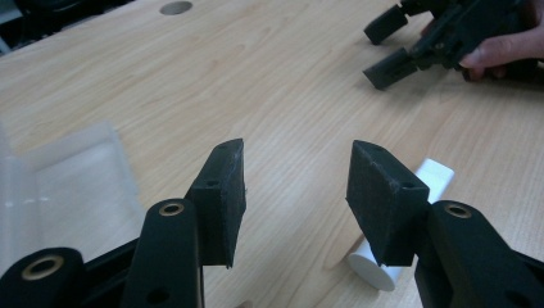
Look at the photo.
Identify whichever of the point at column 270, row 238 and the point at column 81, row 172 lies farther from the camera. That's the point at column 81, row 172.
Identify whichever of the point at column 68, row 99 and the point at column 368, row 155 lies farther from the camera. That's the point at column 68, row 99.
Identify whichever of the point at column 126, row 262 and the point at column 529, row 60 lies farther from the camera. That's the point at column 529, row 60.
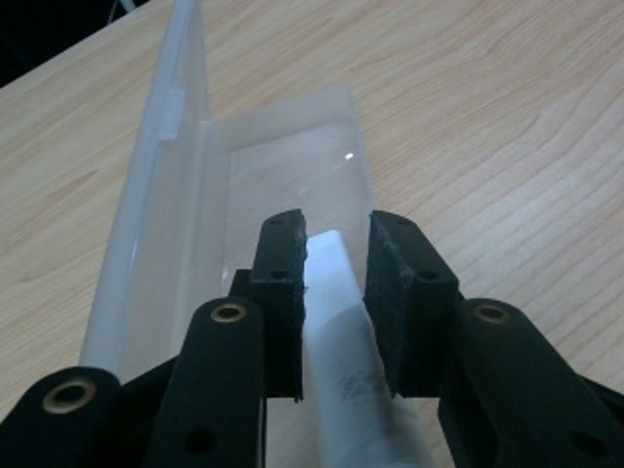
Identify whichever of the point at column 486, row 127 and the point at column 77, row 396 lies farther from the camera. That's the point at column 486, row 127.
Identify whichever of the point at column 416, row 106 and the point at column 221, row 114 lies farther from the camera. That's the point at column 221, row 114.
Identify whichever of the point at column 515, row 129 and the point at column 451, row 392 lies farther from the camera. That's the point at column 515, row 129.
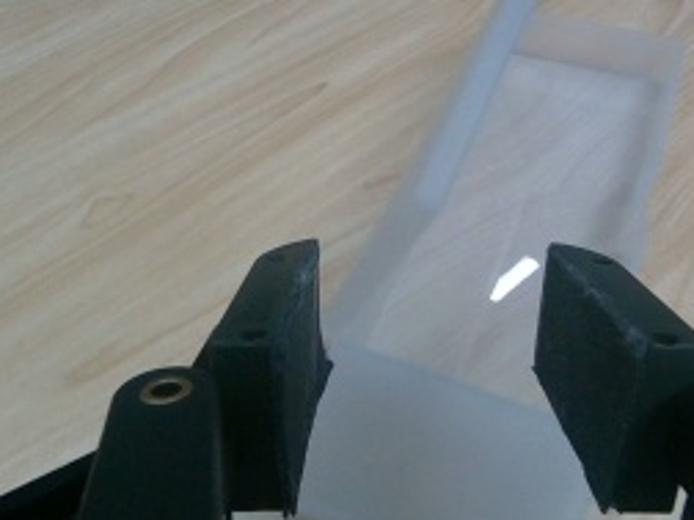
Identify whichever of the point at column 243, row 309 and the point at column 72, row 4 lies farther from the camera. That's the point at column 72, row 4.
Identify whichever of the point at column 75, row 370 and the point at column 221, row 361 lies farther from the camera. That's the point at column 75, row 370.
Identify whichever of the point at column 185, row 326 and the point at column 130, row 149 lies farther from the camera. That's the point at column 130, row 149.
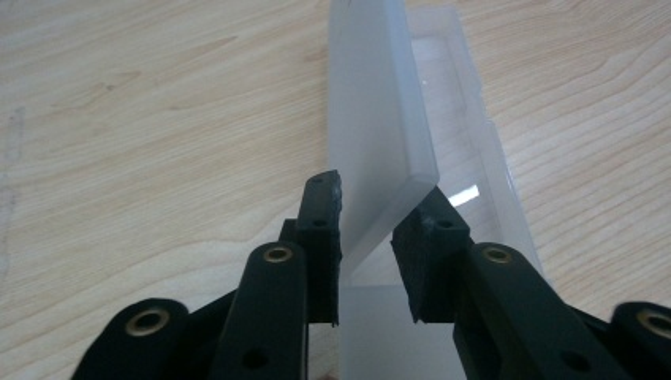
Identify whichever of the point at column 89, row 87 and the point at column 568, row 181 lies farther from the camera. That's the point at column 89, row 87.
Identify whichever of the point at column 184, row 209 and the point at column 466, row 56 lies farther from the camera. That's the point at column 466, row 56.
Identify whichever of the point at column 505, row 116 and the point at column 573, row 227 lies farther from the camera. That's the point at column 505, row 116.
